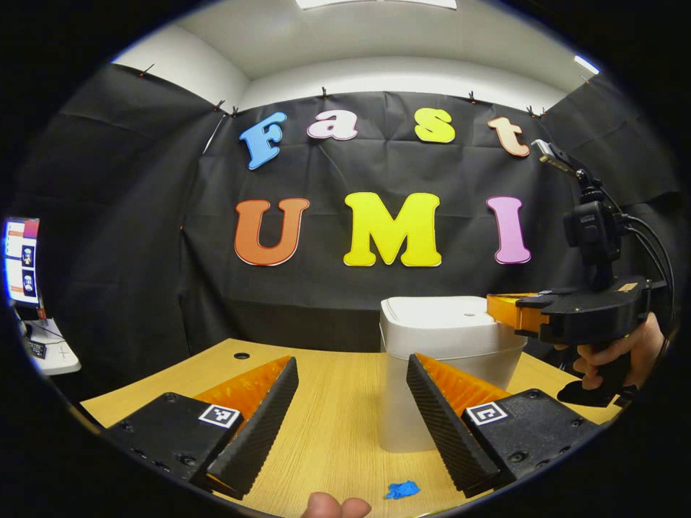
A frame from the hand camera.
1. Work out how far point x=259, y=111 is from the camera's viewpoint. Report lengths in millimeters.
949 mm
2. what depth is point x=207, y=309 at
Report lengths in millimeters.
800 mm
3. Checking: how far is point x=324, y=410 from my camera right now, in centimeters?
38.4 cm
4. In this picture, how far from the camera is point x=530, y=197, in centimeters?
68.5 cm
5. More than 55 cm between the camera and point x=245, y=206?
yep
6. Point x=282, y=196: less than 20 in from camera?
nope
